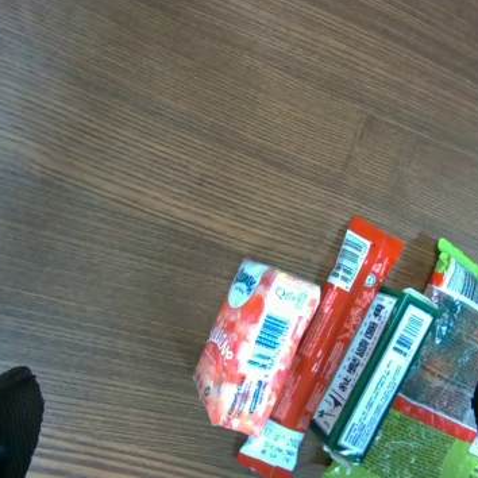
To narrow the gripper's gap from the red stick packet at (372, 249), is a move to the left or to the right needed?
(1) right
(2) left
(1)
Which side of the image would the red stick packet at (372, 249) move toward on its way to the orange-and-white packet at (273, 300), the left or the right?
(1) left
(2) right
(1)
After a forward step of 3 inches, would the gripper's fingertips sit beyond the red stick packet at (372, 249)?
(1) Yes
(2) No
(2)
